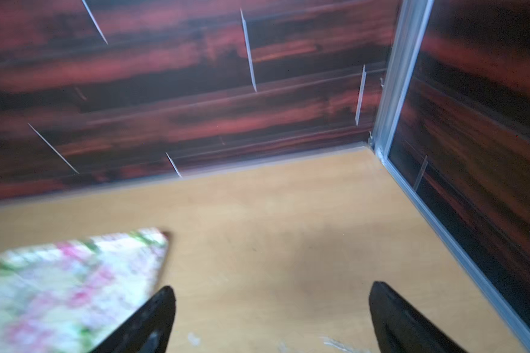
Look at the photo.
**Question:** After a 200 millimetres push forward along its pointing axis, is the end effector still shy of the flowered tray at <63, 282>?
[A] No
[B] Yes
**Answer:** A

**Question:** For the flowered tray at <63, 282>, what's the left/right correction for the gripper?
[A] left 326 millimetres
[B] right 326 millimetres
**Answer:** A

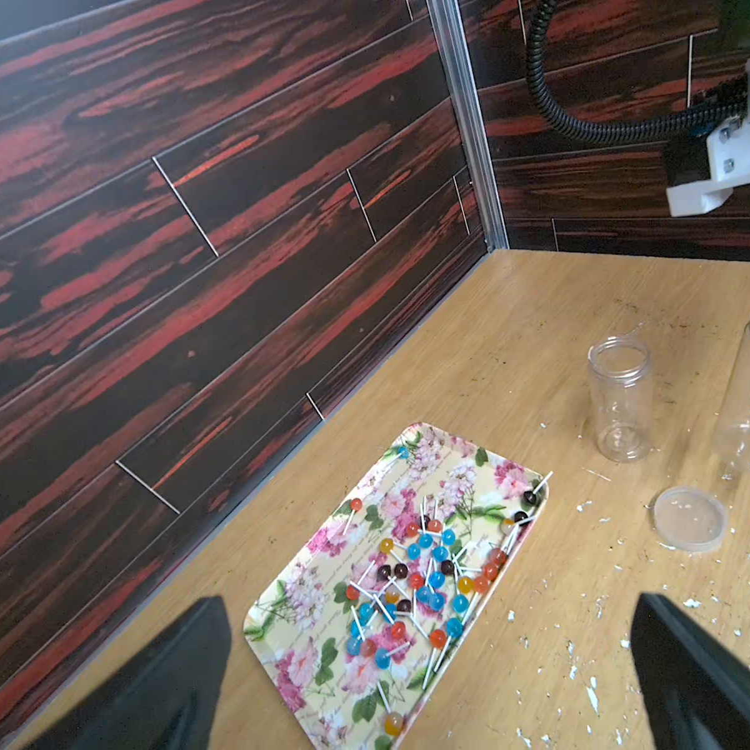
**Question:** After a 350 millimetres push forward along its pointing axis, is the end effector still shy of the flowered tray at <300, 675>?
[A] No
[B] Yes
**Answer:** A

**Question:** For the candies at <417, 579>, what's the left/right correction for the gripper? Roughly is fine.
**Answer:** Left 5 millimetres.

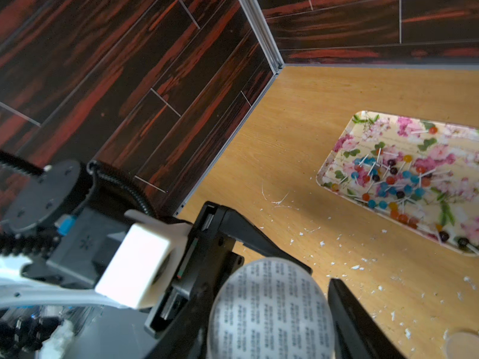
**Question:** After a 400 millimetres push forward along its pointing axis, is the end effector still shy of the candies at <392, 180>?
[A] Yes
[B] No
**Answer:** B

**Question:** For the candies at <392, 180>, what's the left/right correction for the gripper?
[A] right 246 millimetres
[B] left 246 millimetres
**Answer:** A

